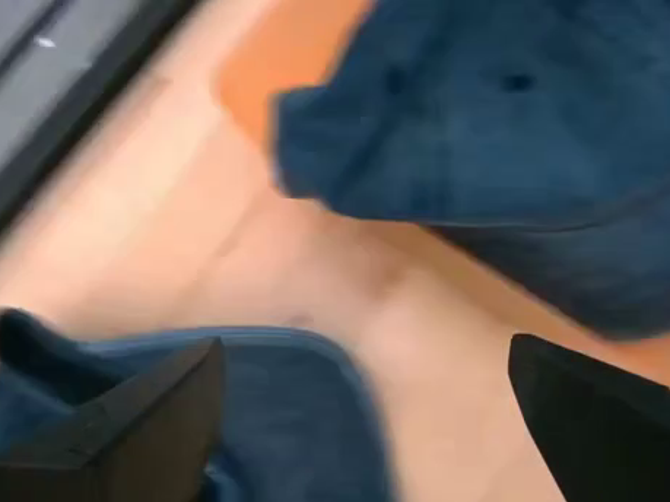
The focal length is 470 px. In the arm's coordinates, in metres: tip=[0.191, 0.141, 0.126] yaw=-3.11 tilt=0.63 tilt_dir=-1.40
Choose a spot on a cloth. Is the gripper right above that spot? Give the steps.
Cloth: pixel (542, 126)
Where the gripper would land: (366, 376)
Error right in the picture: about 0.060 m
Error up in the picture: about 0.076 m
Picture right, in the arm's axes = (cos(yaw), sin(yaw)) = (cos(-3.11), sin(-3.11)) = (-1.000, -0.032)
Picture up, in the arm's axes = (-sin(yaw), cos(yaw)) = (0.032, -1.000)
Move = error right * picture right + error up * picture up = 0.060 * (-1.000, -0.032) + 0.076 * (0.032, -1.000) = (-0.058, -0.078) m
Goal = tip + move = (0.191, 0.141) + (-0.058, -0.078) = (0.133, 0.063) m
Distance to move = sqrt((-0.058)^2 + (-0.078)^2) = 0.097 m
Lined up (within 0.02 m)? 0.097 >= 0.02, so no
